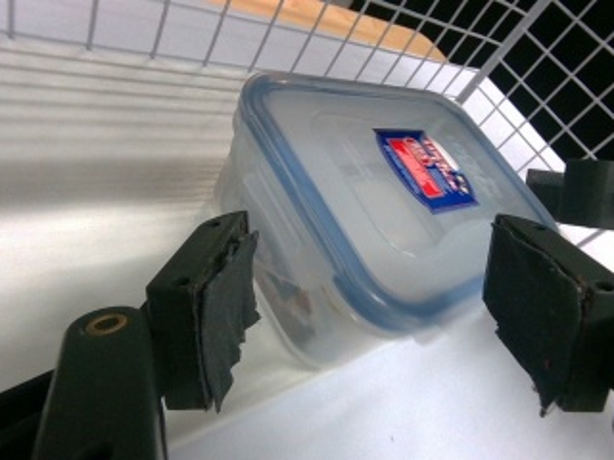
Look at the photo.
the container at (357, 219) distance from viewpoint - 117 millimetres
the spot at (263, 330) depth from viewpoint - 145 millimetres
the spot at (112, 276) depth (from camera) - 126 millimetres
depth of the spot at (288, 380) - 144 millimetres
estimated depth of the spot at (325, 190) - 118 millimetres
distance from camera to the spot at (294, 158) - 118 millimetres
